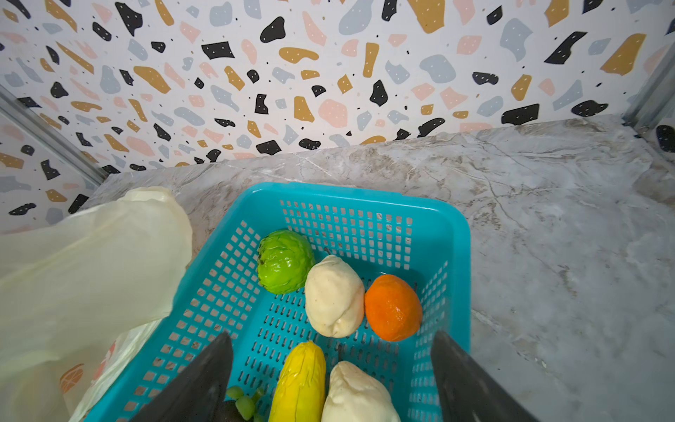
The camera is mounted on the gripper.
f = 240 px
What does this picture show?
A teal plastic basket holding several fruit- or vegetable-like items sits on a grey marbled surface, in front of a terrazzo-patterned backdrop.
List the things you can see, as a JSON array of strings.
["teal basket", "round green item", "orange item", "two cream-coloured lumpy items", "long yellow item", "small dark green item", "whitish sheet or bag", "marbled surface", "terrazzo-patterned backdrop", "dark gripper fingers"]
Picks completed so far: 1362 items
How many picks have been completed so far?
1362 items
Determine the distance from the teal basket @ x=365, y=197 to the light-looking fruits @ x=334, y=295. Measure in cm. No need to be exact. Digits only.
10
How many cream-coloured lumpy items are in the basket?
There are two cream-coloured lumpy items in the basket.
